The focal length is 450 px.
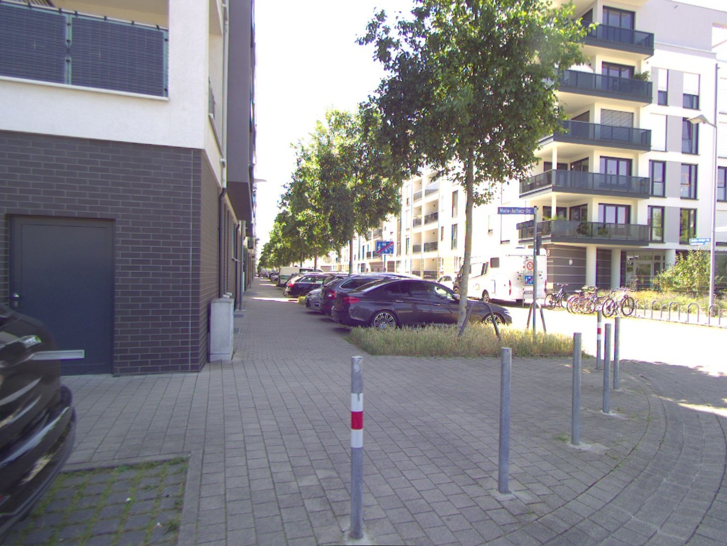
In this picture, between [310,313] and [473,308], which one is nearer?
[473,308]

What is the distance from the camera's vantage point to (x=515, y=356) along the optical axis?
8.23m

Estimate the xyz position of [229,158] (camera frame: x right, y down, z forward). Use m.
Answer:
(-2.76, -2.26, 9.28)

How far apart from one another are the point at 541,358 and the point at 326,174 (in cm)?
1493

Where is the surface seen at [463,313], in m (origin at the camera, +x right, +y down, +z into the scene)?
(2.05, 0.80, 9.14)

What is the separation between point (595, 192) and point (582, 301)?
11984 millimetres

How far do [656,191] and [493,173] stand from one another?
24415 millimetres

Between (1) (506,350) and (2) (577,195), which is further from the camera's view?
(2) (577,195)

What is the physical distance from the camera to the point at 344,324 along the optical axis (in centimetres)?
1171

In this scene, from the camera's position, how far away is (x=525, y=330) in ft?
30.9

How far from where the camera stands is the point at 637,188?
27.4 meters

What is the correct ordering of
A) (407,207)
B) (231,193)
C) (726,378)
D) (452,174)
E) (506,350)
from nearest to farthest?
(726,378), (506,350), (452,174), (231,193), (407,207)

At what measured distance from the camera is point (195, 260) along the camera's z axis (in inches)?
248

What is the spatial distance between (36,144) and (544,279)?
2147 cm

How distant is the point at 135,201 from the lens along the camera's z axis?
6.03 meters

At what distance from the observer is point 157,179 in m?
6.06

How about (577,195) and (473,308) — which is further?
(577,195)

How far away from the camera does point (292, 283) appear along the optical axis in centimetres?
2302

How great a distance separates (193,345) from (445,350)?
443 cm

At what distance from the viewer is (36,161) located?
5.62 metres

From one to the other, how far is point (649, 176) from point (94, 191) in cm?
3188

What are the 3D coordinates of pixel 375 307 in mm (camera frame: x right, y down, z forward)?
(294, 799, 10811)

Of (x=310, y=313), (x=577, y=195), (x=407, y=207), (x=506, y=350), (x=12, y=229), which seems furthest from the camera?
(x=407, y=207)
